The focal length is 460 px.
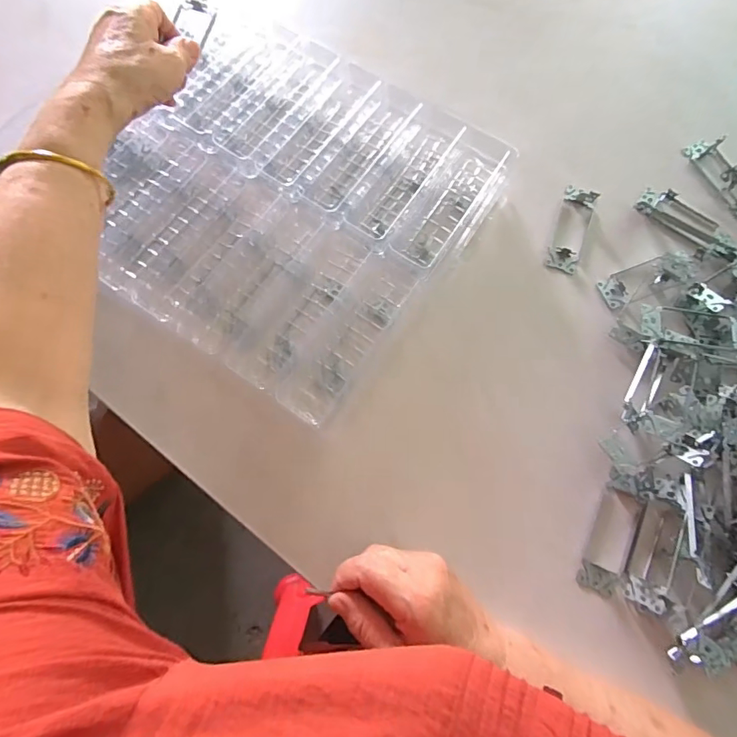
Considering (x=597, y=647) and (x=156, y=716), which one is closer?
(x=156, y=716)

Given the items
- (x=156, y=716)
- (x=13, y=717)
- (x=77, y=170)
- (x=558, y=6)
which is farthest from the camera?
(x=558, y=6)

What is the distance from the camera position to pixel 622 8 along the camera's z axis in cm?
52.9

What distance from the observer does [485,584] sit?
0.42 metres

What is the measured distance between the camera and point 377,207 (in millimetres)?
453

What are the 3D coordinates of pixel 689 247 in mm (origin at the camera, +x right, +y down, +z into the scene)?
(346, -131, 455)

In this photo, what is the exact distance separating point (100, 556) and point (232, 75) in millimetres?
478

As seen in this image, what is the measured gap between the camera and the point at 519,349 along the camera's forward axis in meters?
0.44

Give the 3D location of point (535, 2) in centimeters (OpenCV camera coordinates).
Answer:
(21.9, -48.1, 53.8)

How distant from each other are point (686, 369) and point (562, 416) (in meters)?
0.13

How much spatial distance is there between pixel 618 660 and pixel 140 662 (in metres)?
0.37

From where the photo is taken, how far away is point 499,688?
0.28m

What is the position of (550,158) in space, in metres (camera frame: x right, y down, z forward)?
(0.210, -0.242, 0.489)

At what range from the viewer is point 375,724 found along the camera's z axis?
0.762ft

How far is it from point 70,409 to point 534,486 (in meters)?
0.37

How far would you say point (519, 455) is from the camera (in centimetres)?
43.6

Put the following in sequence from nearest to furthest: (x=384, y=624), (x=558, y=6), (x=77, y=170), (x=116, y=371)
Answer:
(x=77, y=170) → (x=384, y=624) → (x=116, y=371) → (x=558, y=6)

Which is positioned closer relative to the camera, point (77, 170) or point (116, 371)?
point (77, 170)

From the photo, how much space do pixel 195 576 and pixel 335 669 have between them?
91.9cm

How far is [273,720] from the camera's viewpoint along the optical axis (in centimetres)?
22.0

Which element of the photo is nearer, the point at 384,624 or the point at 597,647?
the point at 384,624

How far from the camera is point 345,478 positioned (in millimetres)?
431

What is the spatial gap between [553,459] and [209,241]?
1.310 ft
